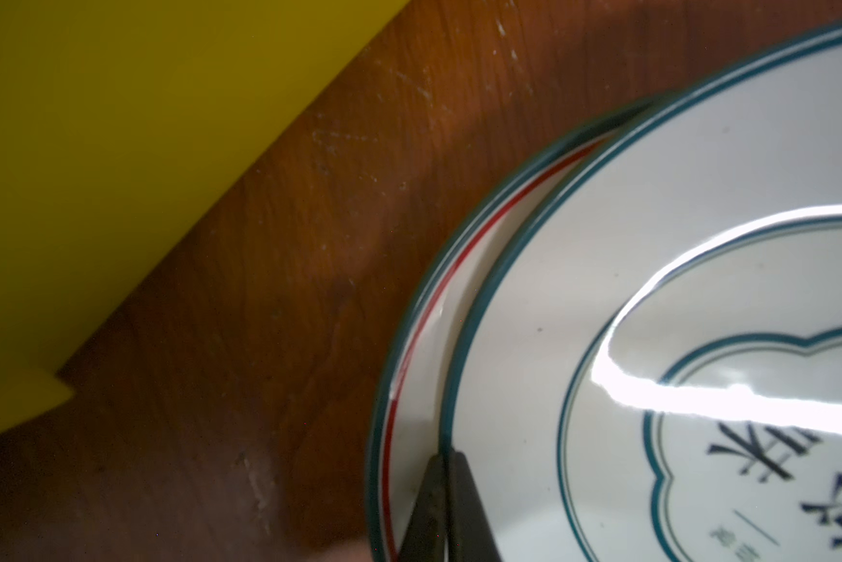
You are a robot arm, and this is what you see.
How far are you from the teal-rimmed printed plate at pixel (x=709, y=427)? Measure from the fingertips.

8.3cm

